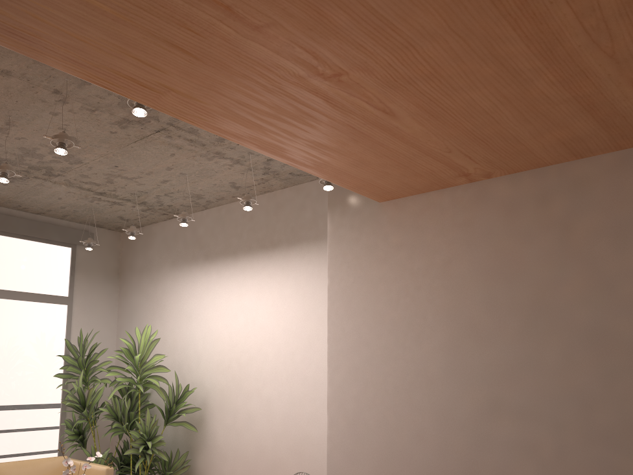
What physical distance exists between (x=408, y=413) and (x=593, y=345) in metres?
1.17

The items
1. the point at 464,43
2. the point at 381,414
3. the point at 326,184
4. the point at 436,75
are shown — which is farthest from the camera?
the point at 326,184

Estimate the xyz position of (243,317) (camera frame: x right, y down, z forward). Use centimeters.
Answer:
(-73, 80, 566)

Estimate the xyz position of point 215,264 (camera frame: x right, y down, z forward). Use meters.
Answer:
(-1.08, 0.29, 6.09)

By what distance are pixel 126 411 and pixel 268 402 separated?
1.45 metres

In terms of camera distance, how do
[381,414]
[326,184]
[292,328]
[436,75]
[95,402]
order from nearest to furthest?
[436,75] < [381,414] < [326,184] < [292,328] < [95,402]

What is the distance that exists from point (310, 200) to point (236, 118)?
270 cm

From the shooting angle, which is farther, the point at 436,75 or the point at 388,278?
the point at 388,278

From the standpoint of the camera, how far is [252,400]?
17.7 feet

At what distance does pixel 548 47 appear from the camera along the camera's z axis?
213 cm

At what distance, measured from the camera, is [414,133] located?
9.38 ft

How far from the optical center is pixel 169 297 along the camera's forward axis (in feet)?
21.3

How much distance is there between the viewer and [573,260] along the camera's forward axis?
121 inches

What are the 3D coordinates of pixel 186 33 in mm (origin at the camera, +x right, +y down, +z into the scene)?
(-448, -701, 2051)

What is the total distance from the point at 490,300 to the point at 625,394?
0.85 meters

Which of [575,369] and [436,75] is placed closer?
[436,75]

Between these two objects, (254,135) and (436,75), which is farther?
(254,135)

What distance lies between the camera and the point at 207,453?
223 inches

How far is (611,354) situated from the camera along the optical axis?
2.87m

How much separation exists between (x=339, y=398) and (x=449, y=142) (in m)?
1.91

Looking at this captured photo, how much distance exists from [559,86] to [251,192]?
12.2 ft

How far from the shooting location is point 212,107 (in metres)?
2.59

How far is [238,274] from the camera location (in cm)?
583
